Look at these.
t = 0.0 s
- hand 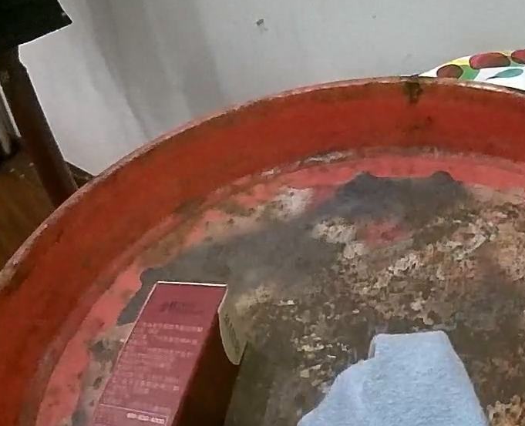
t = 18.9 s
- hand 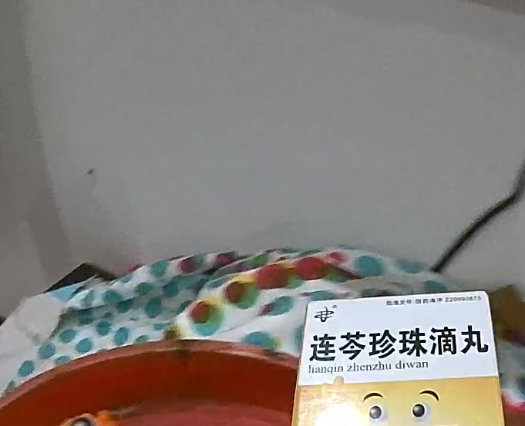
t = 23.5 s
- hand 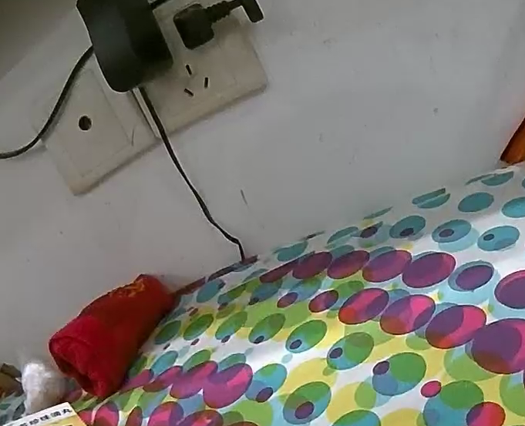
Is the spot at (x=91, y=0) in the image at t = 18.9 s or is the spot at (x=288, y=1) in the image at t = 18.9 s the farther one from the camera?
That would be the spot at (x=91, y=0) in the image at t = 18.9 s.
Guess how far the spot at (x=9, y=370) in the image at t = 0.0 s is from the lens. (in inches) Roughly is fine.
6 inches.
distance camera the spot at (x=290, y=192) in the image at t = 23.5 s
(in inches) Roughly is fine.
Somewhere near 14 inches.
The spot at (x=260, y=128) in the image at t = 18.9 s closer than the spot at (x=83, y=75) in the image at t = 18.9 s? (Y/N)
Y
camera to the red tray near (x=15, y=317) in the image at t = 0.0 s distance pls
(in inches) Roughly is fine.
Roughly 7 inches.
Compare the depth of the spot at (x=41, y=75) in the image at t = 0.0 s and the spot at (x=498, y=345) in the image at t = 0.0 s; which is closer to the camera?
Pretty sure it's the spot at (x=498, y=345) in the image at t = 0.0 s.
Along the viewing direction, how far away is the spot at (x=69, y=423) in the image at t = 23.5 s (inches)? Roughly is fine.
Depth: 10 inches.
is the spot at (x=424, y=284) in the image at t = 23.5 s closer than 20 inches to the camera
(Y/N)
Y
